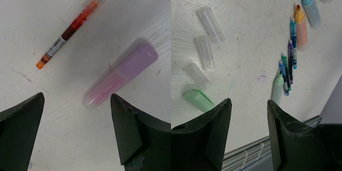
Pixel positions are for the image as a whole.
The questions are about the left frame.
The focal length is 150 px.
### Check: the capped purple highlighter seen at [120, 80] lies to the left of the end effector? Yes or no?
no

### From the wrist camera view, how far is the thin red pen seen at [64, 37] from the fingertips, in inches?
Roughly 3.0 inches.

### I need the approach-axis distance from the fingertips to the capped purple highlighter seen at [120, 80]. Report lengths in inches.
Roughly 1.5 inches.

